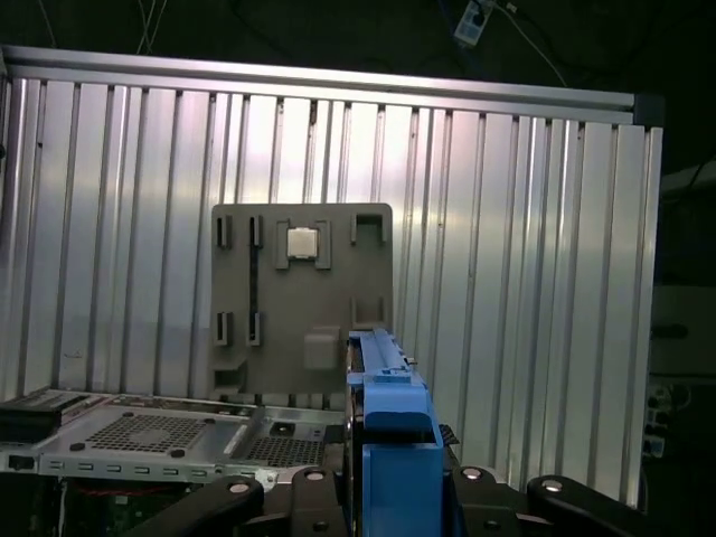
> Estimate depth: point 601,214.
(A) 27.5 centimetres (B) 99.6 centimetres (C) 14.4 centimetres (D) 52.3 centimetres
D
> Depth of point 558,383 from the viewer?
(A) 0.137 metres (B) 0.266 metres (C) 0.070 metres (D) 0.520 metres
D
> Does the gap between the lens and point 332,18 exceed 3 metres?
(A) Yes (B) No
B
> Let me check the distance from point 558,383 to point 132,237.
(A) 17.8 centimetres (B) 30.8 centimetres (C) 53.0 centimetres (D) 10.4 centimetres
C
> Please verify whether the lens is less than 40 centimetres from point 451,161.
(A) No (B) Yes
A
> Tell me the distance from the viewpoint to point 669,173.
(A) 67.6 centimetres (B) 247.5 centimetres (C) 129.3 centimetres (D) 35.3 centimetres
C
